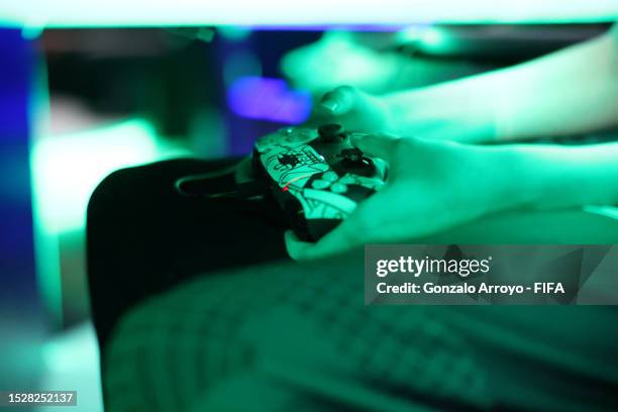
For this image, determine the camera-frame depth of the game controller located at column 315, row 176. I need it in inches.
roughly 21.5 in
